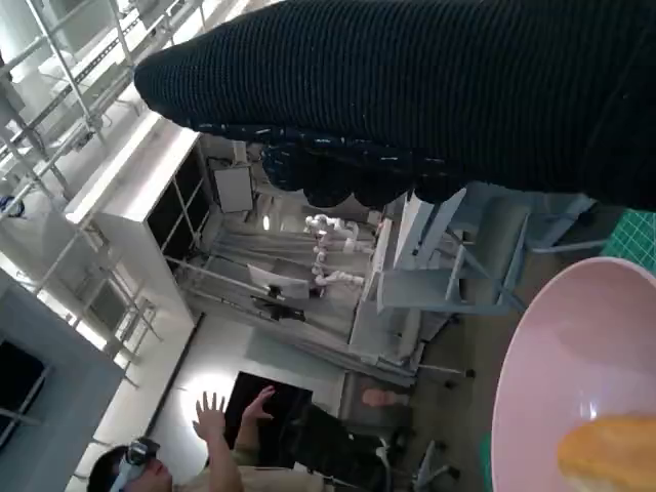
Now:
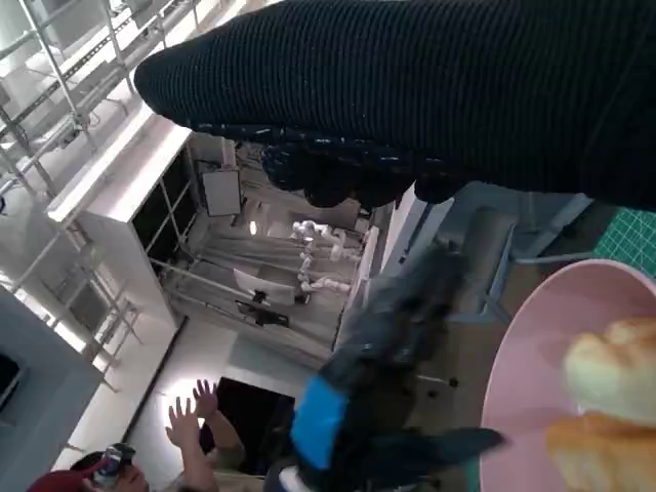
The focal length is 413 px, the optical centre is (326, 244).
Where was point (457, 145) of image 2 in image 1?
on the gripper
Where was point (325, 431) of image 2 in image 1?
moved
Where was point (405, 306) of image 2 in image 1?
moved
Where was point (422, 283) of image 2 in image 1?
moved
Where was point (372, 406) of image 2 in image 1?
moved
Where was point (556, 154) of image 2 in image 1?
on the gripper
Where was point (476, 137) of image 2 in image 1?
on the gripper
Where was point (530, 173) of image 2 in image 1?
on the gripper
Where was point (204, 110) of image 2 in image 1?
on the gripper
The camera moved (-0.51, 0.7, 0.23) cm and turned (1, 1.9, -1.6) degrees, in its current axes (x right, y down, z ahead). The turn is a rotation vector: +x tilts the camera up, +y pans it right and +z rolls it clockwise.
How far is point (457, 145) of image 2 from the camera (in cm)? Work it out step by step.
Match in image 1: it moves with the camera, so can't triangulate
Estimated depth ≈ 8.9 cm
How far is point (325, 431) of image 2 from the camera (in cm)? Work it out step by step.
Match in image 1: it moved, so can't triangulate
Estimated depth ≈ 20.0 cm
